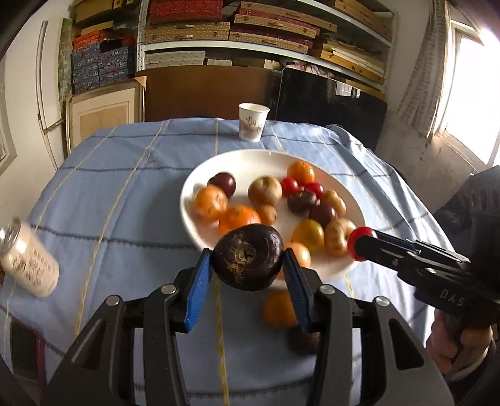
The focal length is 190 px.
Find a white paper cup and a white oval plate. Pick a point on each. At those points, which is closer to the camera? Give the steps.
White paper cup: at (252, 114), depth ≈ 40.0 cm
White oval plate: at (247, 165), depth ≈ 33.2 cm
Depths: 33.2 < 40.0
Closer to the camera: white oval plate
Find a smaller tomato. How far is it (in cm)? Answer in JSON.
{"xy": [289, 184], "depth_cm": 28.4}
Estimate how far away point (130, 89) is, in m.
0.87
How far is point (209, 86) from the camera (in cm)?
103.4
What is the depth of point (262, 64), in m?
1.04
